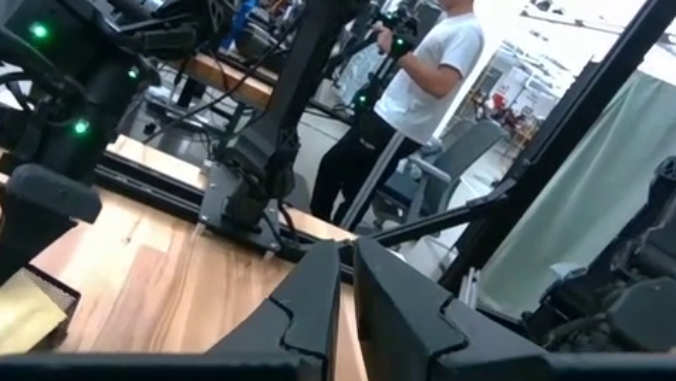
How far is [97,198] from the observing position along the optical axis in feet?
1.081

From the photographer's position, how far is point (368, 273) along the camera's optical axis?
0.087 metres

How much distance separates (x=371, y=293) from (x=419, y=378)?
0.023 metres

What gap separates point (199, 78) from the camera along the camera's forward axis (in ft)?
5.022

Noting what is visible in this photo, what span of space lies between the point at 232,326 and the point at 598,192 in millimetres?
2861

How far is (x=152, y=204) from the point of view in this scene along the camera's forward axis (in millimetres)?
631

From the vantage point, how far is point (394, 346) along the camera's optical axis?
7.3 centimetres

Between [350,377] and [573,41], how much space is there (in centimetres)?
442.4

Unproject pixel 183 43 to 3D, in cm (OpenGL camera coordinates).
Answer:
(-12.7, 12.1, -36.8)

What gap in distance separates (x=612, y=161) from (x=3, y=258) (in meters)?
3.121

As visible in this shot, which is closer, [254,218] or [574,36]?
[254,218]

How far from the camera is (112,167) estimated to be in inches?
25.37

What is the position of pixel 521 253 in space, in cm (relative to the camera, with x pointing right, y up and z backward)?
(120.2, -41.4, -309.3)

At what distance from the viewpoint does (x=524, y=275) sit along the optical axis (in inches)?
119.41

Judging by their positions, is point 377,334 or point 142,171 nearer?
point 377,334

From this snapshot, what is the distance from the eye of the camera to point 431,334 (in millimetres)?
63

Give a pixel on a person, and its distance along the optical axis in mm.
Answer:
(436,51), 1714 mm

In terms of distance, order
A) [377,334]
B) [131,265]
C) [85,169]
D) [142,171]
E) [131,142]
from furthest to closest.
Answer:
[131,142] → [142,171] → [131,265] → [85,169] → [377,334]
